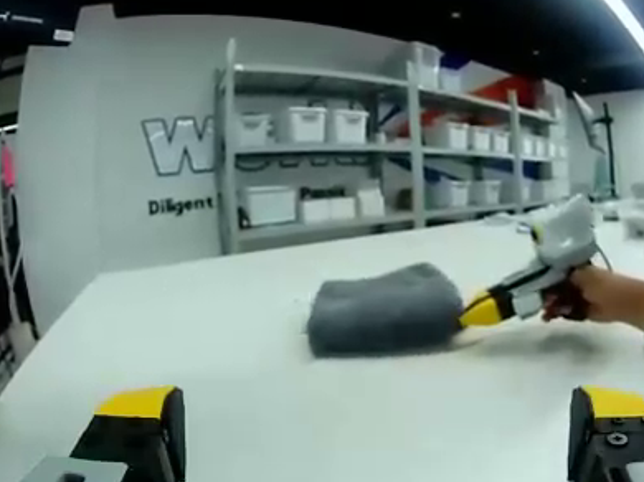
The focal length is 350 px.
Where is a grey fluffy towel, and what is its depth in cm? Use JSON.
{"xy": [403, 309], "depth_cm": 40.6}
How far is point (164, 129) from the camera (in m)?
2.292
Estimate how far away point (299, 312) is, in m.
0.546
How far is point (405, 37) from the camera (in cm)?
338.5
